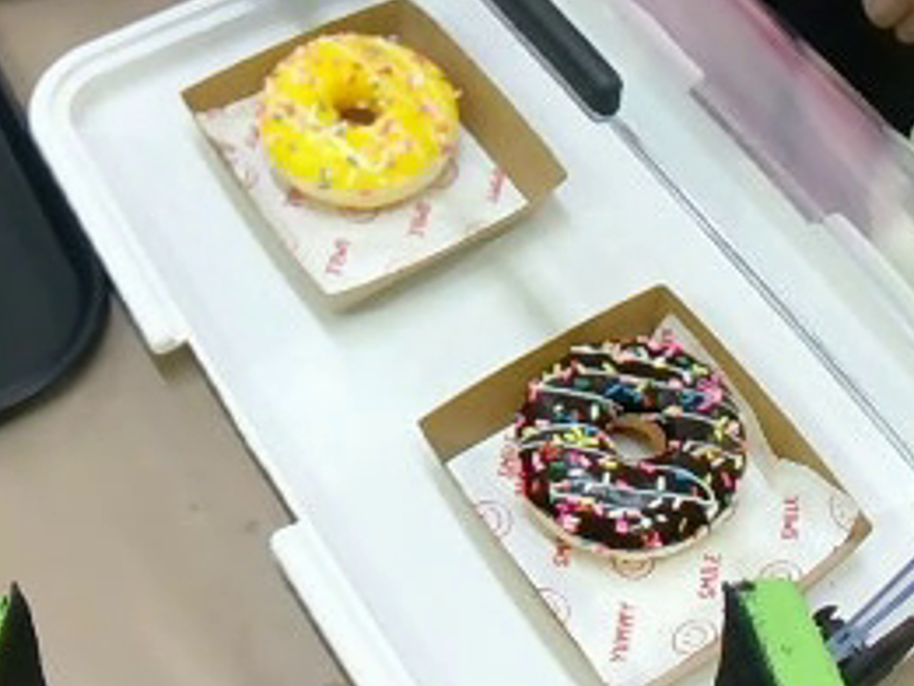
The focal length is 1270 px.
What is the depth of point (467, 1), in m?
0.68
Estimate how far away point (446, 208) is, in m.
0.59
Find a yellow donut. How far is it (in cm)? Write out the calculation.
Pixel: (362, 117)
Edges: (264, 122), (457, 122)
Apparent size = 457 - 264 = 193 px
True size: about 9.0 cm
Distance = focal length * true size / apparent size = 1270 * 9.0 / 193 = 59.2 cm
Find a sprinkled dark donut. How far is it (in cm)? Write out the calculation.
Pixel: (642, 390)
Edges: (521, 468), (740, 424)
Apparent size = sqrt((740 - 521)^2 + (468 - 424)^2) = 223 px
True size: about 9.1 cm
Distance = focal length * true size / apparent size = 1270 * 9.1 / 223 = 51.8 cm
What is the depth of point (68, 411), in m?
0.53
